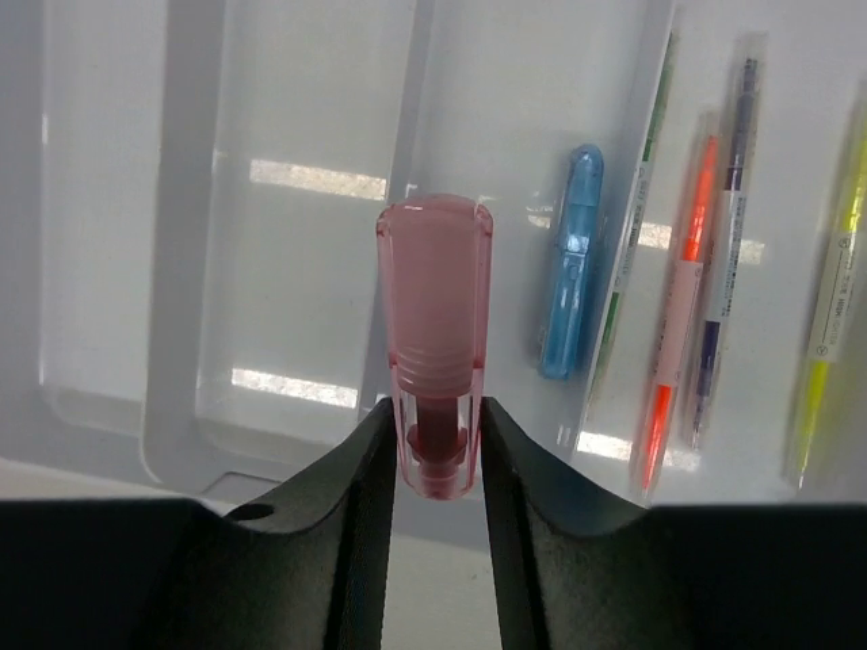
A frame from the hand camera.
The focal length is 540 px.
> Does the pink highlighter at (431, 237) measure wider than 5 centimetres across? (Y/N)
N.
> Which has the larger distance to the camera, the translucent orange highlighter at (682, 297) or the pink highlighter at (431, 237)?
The translucent orange highlighter.
